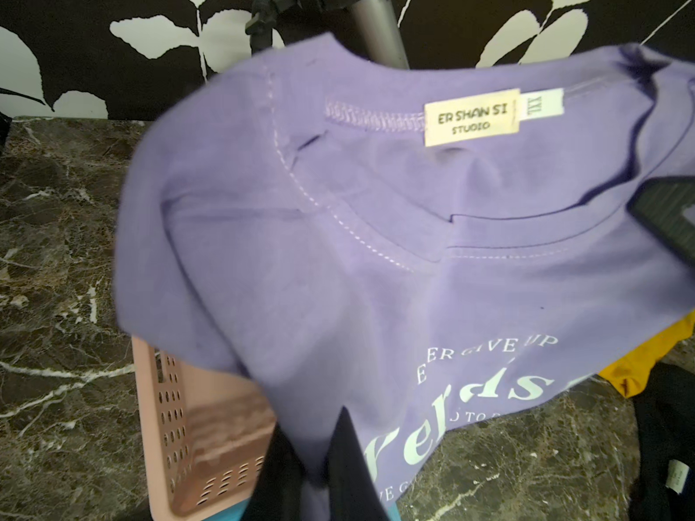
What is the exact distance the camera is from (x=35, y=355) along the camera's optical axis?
0.27 meters

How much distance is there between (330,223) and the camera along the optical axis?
0.09 m

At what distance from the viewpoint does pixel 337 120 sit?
9.4cm

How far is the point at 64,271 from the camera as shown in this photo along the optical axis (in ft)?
0.97

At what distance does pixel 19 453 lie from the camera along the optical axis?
0.783 feet

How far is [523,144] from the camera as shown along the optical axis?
4.93 inches

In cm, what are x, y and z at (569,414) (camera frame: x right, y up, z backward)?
(27.1, -17.7, -39.9)

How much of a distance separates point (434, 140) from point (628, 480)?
488 mm

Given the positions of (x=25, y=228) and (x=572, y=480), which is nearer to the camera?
(x=25, y=228)

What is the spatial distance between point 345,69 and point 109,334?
346 mm

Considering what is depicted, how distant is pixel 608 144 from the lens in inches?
5.23

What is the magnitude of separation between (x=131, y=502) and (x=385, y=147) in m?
0.35

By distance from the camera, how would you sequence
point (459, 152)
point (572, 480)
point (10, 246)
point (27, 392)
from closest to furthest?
1. point (459, 152)
2. point (27, 392)
3. point (10, 246)
4. point (572, 480)

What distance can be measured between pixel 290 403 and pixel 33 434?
0.34 m

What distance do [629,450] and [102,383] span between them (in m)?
0.61

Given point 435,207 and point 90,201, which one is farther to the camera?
point 90,201

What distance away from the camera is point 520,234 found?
13.0 cm

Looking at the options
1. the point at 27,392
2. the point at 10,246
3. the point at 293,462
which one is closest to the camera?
the point at 293,462

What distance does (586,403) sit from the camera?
411 mm

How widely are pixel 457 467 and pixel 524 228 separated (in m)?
0.31

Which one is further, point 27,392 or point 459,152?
point 27,392

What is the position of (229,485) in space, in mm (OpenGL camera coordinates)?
(-94, -167, -229)

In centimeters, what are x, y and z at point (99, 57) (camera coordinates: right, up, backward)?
(-29.7, 22.8, -31.7)
